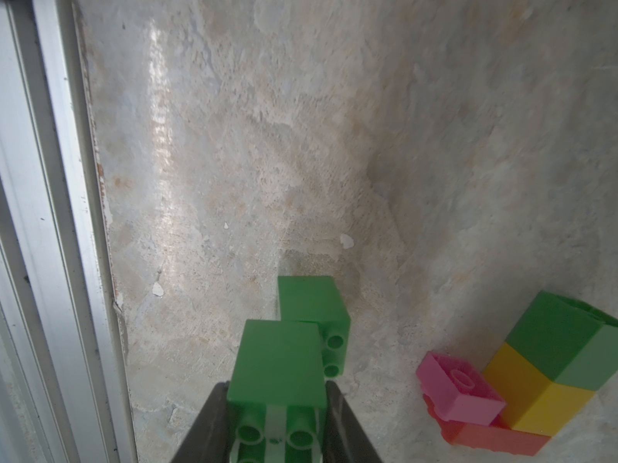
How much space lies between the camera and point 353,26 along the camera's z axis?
0.394 ft

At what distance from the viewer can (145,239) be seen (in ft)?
0.43

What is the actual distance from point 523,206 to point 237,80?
0.17m

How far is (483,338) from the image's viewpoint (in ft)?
0.63

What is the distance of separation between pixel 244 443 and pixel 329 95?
0.13m

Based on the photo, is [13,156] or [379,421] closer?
[13,156]

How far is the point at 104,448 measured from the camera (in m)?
0.17

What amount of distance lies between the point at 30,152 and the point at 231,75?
0.10m

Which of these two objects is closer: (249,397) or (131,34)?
(249,397)

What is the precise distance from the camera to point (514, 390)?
6.97 inches

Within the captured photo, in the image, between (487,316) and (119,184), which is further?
(487,316)

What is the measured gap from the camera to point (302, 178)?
0.14 m

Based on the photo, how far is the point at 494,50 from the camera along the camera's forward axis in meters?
0.14

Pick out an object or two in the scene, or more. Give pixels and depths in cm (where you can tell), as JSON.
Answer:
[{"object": "green lego brick", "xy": [276, 361]}, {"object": "pink brick", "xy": [459, 387], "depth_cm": 16.4}]

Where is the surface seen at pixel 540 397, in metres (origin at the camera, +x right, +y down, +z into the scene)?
(0.132, 0.089, 0.165)

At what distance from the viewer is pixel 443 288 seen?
173 mm

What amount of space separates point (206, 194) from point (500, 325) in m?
0.20

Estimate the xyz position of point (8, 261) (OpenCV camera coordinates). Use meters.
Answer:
(-0.162, 0.015, 0.119)
